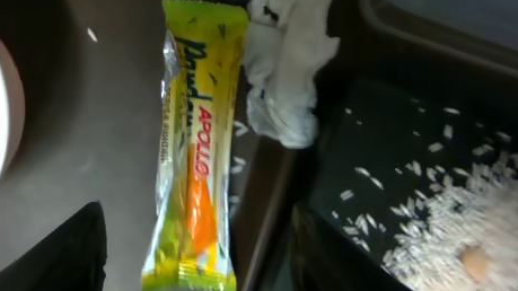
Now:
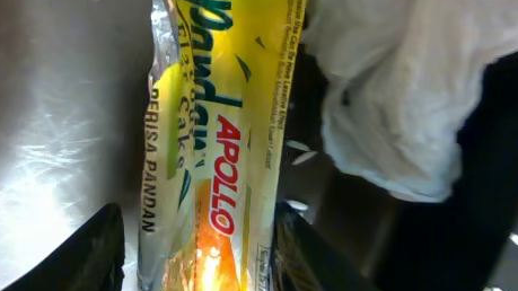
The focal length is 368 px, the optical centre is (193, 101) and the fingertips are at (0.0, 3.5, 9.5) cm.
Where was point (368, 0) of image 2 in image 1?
[265, 41]
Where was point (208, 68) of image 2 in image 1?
[193, 79]
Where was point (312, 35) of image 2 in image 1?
[244, 60]
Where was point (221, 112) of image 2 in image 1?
[201, 104]
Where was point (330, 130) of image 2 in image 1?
[251, 111]
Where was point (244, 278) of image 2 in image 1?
[214, 200]
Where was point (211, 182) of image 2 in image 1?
[195, 145]
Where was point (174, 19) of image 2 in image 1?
[176, 53]
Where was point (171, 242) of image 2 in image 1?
[174, 171]
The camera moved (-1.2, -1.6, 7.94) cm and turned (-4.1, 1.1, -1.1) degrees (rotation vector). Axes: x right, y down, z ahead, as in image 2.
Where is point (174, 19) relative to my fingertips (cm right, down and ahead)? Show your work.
Match in image 1: (176, 53)
Lens distortion: small
Corrected for the turn = (176, 53) rotated by (4.1, -1.1, 1.1) degrees = (170, 25)
Shift in y = 25 - 19 = 6 px, too small to triangulate
Depth by eye ≈ 8.3 cm
Right of the camera = (x - centre x) · depth / focal length = (174 - 193) · 8.3 / 368 = -0.4 cm
Down from the camera = (y - centre y) · depth / focal length = (19 - 101) · 8.3 / 368 = -1.8 cm
From the fingertips = (right, down, depth) - fingertips = (-0.4, -1.8, 8.3) - (0.0, 3.5, 9.5) = (-0.4, -5.3, -1.2) cm
Would the fingertips close on that exact spot? no
